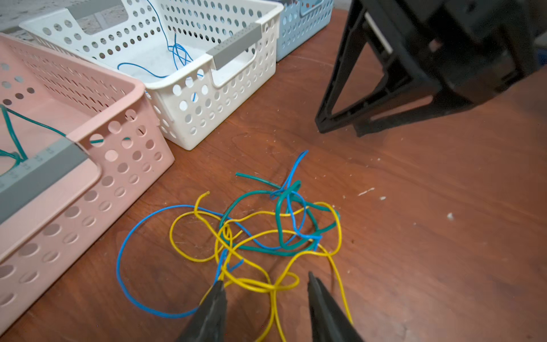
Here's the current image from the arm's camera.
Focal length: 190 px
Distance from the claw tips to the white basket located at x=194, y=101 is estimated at 172 millimeters.
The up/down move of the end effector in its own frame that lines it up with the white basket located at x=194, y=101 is 63 millimeters up.
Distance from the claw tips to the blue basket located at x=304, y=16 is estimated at 374 millimeters.
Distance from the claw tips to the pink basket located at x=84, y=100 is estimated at 300 millimeters.
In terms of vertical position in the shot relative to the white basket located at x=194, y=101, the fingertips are further down.
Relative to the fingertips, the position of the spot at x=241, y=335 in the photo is lower.
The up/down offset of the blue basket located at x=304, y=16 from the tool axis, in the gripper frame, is 165 millimeters up.
